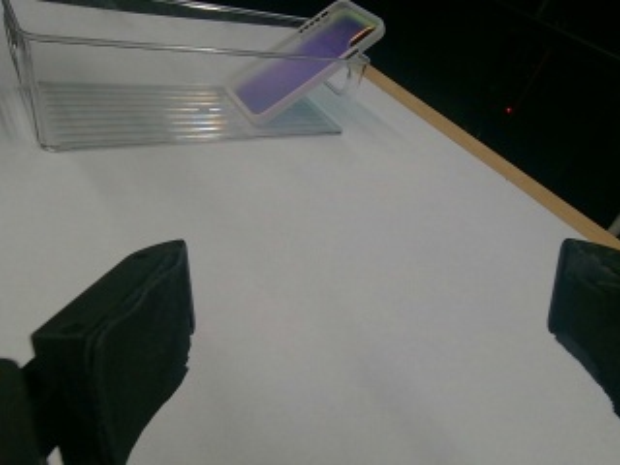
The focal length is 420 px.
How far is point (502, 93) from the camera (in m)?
1.80
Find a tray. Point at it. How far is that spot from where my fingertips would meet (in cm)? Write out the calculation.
Where the fingertips would meet: at (365, 257), depth: about 11.2 cm
Tray: at (155, 107), depth: about 34.1 cm
Forward = object depth - fingertip depth = 34.1 - 11.2 = 22.9 cm
Right of the fingertips: about -15.2 cm
Down from the fingertips: about -10.8 cm
Distance = sqrt(forward^2 + right^2 + down^2) = sqrt(22.9^2 + (-15.2)^2 + (-10.8)^2) = 29.5 cm
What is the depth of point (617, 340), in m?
0.07
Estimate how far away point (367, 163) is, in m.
0.38
